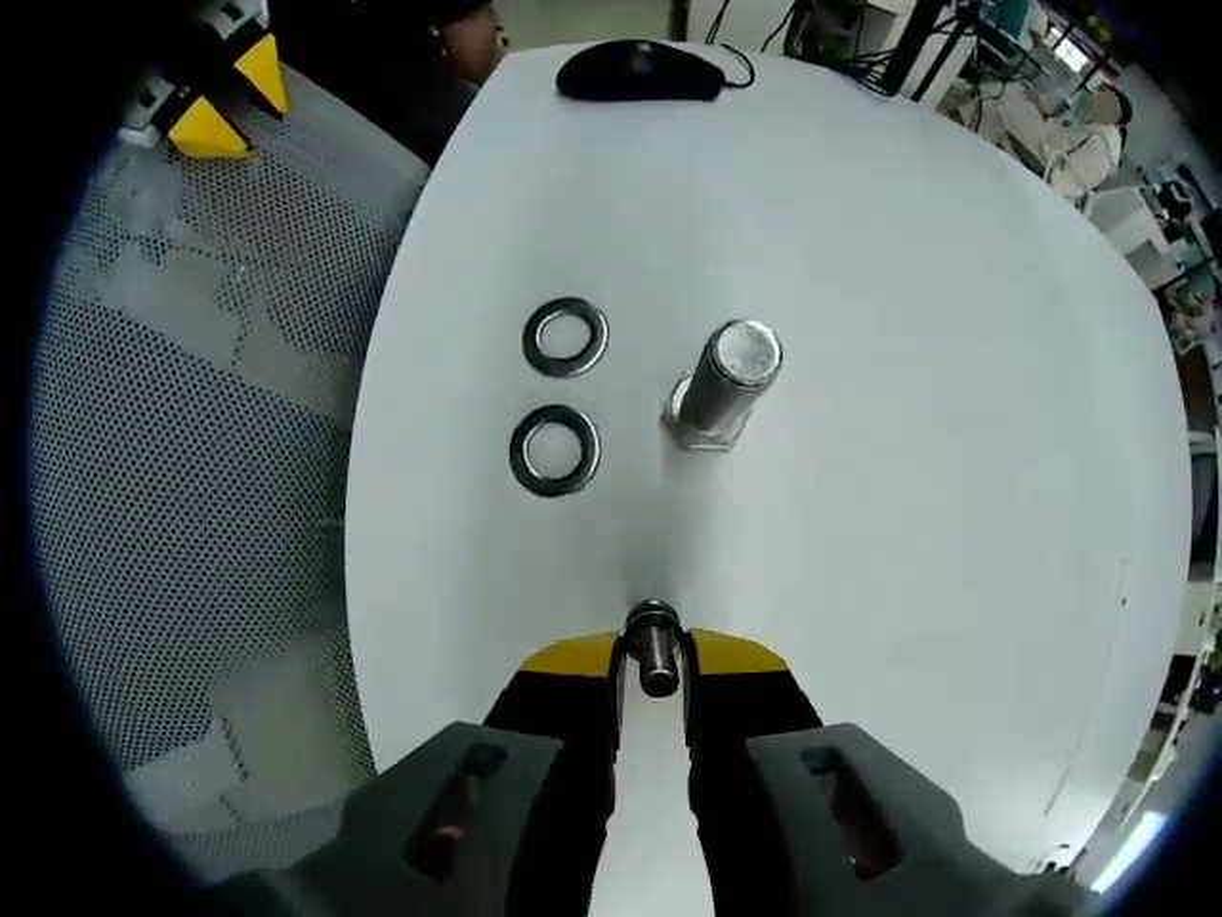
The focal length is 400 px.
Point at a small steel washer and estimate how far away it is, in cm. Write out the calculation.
Position in the image: (562, 415)
Edges: (510, 451), (600, 451)
Apparent size = 600 - 510 = 90 px
Actual size ≈ 3.5 cm
Depth = focal length * actual size / apparent size = 400 * 3.5 / 90 = 15.6 cm
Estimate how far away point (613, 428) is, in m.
0.154
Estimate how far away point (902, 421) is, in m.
0.155
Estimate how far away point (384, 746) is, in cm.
13.3
